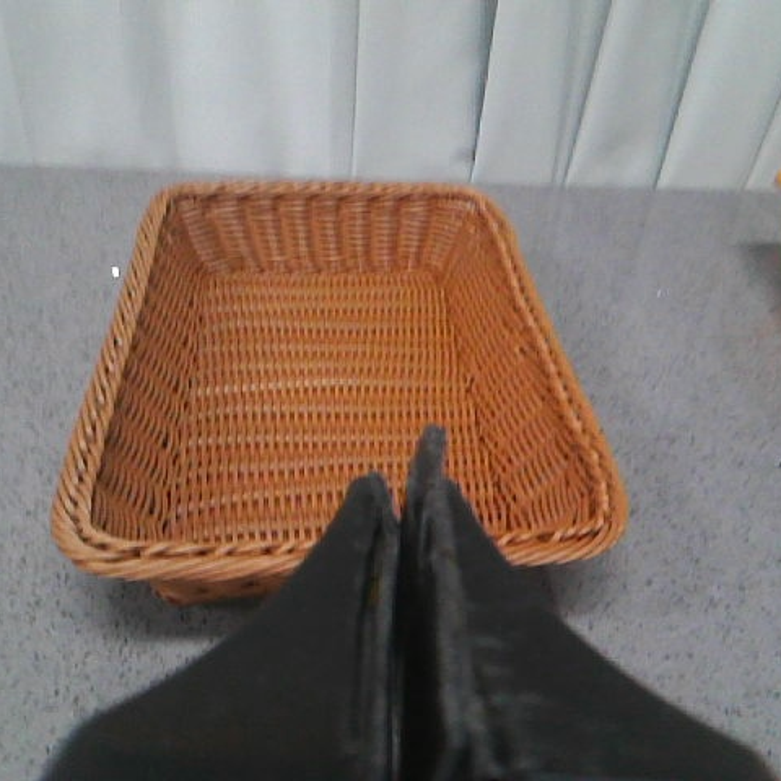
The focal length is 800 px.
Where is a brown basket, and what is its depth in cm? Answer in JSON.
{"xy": [300, 324], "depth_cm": 53.9}
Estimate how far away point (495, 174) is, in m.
0.765
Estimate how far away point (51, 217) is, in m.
0.648
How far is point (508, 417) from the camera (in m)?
0.446
